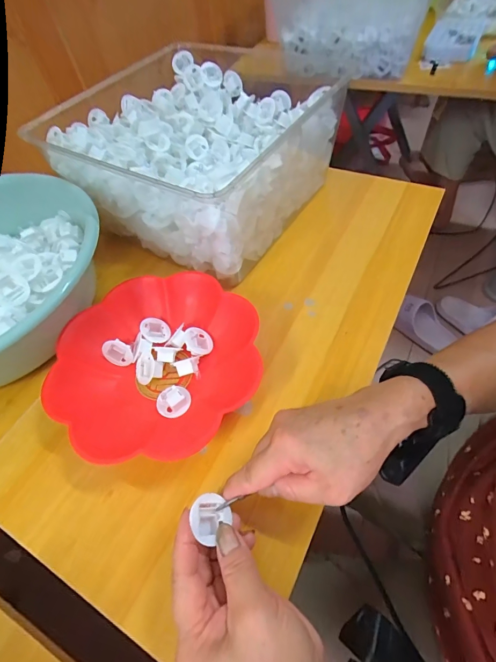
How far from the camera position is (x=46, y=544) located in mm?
287

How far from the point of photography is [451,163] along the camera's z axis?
101.2cm

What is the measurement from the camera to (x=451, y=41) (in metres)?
0.729

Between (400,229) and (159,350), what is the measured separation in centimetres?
36.0

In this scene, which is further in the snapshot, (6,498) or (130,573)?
(6,498)

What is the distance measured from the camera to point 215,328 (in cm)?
37.6

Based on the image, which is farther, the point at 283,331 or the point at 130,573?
the point at 283,331

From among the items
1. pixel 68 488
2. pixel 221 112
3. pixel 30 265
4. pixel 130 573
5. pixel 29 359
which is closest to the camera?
pixel 130 573

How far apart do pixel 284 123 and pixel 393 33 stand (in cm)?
34.6

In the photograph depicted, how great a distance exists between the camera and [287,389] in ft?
1.129

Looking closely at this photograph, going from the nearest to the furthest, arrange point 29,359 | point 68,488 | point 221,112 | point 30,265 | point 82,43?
point 68,488 < point 30,265 < point 29,359 < point 221,112 < point 82,43

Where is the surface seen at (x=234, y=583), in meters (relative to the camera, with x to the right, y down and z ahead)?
(-0.008, 0.155, 0.214)

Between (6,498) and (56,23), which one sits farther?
(56,23)

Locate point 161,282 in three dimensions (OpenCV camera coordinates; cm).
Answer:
(-9.6, -5.4, 38.8)

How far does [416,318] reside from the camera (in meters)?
0.917

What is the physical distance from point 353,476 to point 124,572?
0.193 metres

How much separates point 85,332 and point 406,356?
30.57 inches

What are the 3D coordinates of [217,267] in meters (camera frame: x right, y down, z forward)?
(-0.034, -0.071, 0.393)

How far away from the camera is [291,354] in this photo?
36.8 centimetres

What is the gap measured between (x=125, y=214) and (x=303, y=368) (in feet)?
0.907

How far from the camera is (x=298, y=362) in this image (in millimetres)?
362

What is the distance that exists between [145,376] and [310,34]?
0.689 m

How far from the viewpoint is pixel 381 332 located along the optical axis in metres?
0.372
